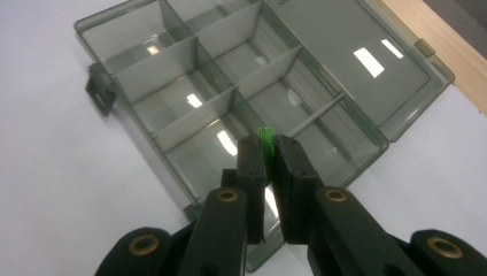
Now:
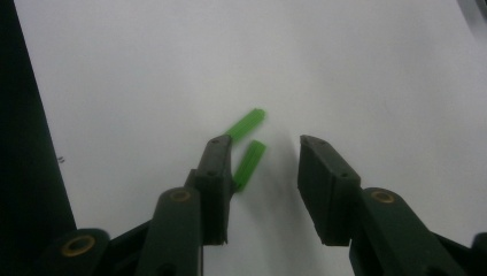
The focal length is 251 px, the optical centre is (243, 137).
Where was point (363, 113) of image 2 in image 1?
[32, 199]
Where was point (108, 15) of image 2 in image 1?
out of view
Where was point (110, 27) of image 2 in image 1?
out of view
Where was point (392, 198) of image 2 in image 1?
on the gripper
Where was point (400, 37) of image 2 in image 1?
[57, 140]
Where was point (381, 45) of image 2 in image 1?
[44, 148]
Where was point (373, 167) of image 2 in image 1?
[43, 235]
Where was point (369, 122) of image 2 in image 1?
[37, 204]
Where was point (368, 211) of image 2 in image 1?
on the gripper
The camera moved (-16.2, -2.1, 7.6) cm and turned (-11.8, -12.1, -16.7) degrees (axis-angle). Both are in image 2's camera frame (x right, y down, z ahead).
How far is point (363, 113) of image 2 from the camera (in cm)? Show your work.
In image 1: (32, 199)
Lens distortion: small
With the camera's turn undone = (32, 199) rotated by (11.8, 12.1, 16.7) degrees = (110, 95)
Shift in x = 110 - 363 = -253 px
Pixels from centre = 110 - 243 = -133 px
Depth = (focal length * move right - pixels from centre * move ahead) / shift = (251 * (-16.2) - (-133) * 7.6) / (-253) = (-4066.2 - (-1010.8)) / (-253) = -3055.4 / (-253) = 12.1 cm
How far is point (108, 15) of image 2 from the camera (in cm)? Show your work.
In image 1: out of view, so can't triangulate
Depth ≈ 12.4 cm
